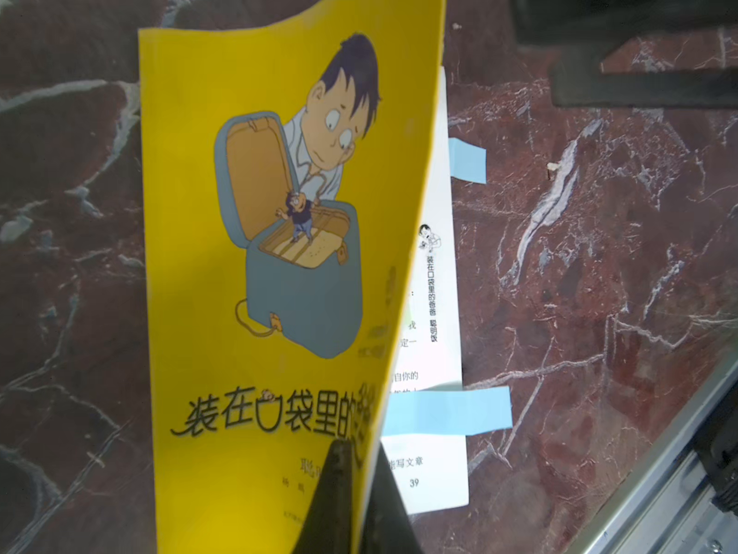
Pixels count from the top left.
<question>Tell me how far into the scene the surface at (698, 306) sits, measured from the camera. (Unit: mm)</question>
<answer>Roughly 253 mm from the viewpoint.</answer>
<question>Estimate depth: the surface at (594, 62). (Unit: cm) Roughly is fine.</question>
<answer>The depth is 11 cm.</answer>
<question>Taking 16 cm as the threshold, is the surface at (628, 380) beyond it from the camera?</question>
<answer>yes</answer>
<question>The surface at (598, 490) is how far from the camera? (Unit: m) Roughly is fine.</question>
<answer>Looks like 0.22 m.</answer>
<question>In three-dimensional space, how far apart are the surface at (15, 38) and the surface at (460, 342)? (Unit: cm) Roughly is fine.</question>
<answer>25 cm</answer>
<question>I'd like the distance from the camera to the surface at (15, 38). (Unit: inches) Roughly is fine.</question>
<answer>Estimated at 5 in.</answer>
